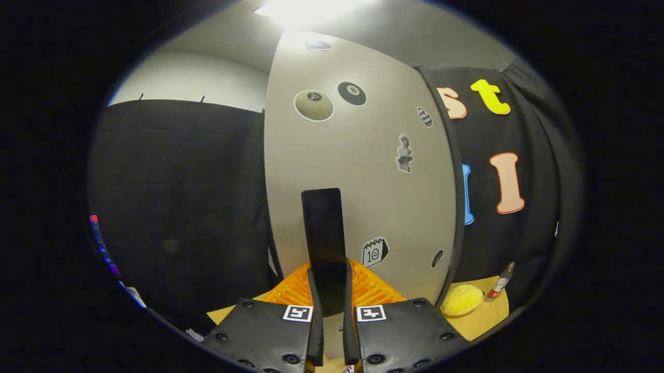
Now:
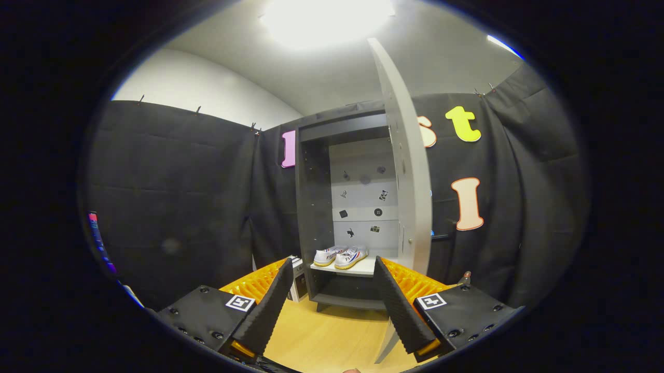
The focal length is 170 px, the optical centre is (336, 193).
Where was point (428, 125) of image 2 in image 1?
[455, 96]
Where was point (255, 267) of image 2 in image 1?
[272, 261]
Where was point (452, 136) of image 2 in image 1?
[482, 108]
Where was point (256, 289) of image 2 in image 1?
on the gripper
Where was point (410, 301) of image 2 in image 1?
on the gripper
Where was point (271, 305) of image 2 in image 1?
on the gripper
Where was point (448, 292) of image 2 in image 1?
on the gripper
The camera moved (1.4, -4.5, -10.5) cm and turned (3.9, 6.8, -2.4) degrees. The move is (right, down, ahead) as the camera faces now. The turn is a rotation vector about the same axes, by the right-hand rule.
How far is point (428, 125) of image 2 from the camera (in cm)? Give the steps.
In image 1: (455, 96)
Lens distortion: too large to triangulate
Depth ≈ 68.8 cm
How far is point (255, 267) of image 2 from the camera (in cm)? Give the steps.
In image 1: (272, 261)
Lens distortion: too large to triangulate
Depth ≈ 103.2 cm
